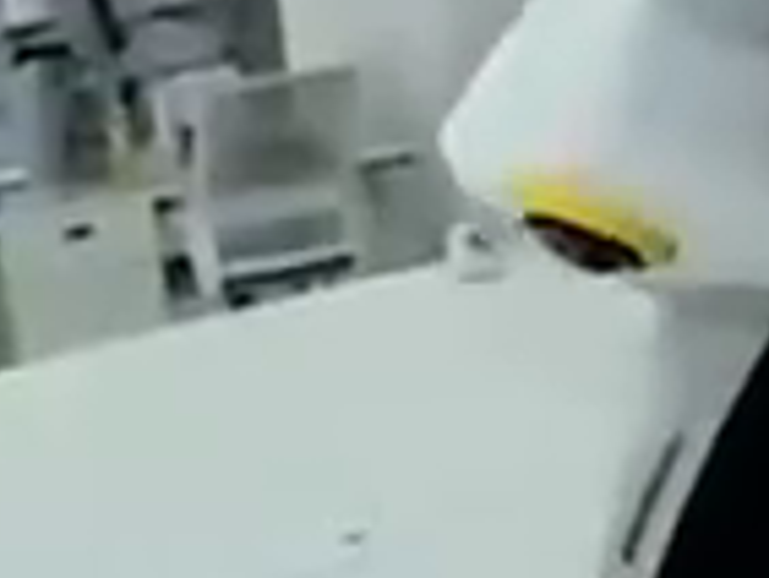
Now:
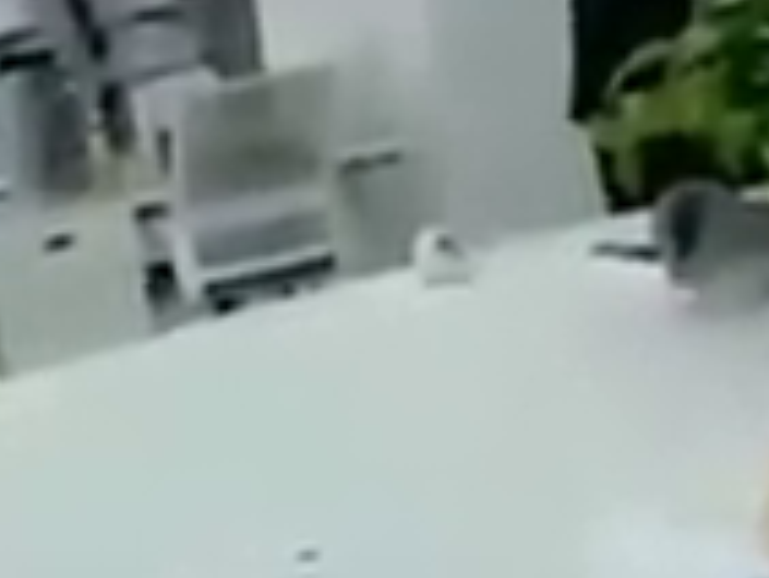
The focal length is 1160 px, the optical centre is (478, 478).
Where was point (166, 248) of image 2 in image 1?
[184, 241]
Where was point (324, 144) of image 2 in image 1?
[343, 145]
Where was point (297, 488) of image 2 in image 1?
[339, 472]
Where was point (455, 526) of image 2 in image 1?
[500, 512]
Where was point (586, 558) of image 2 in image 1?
hidden
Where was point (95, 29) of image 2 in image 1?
[114, 24]
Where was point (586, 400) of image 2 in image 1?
[622, 397]
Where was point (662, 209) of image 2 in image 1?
hidden
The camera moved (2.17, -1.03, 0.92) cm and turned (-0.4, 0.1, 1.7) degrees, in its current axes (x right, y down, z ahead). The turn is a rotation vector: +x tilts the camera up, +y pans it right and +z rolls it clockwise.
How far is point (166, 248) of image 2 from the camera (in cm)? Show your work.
In image 1: (184, 241)
Lens distortion: too large to triangulate
Estimated depth: about 283.8 cm
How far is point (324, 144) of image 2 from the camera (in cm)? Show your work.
In image 1: (343, 145)
Lens distortion: too large to triangulate
Estimated depth: about 307.9 cm
